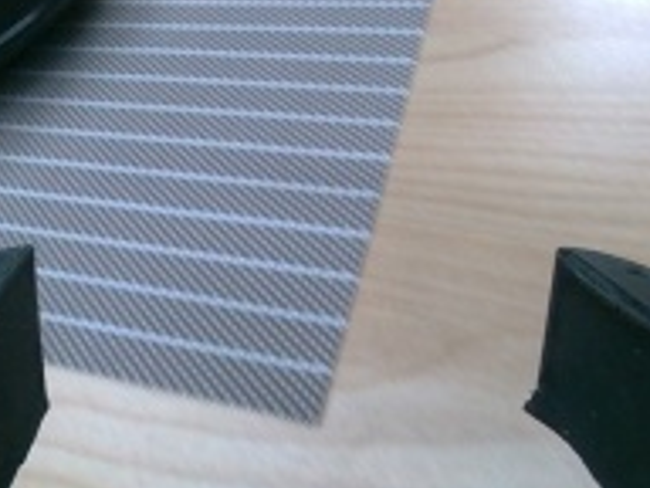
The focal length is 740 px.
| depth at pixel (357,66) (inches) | 9 |
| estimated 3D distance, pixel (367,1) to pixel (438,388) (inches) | 5 |
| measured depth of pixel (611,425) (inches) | 4 |
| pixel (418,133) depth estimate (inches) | 8 |
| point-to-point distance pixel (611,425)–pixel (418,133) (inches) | 5 |
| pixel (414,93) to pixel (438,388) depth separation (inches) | 2 |
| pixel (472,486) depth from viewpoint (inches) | 6 |
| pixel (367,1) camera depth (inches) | 9 |
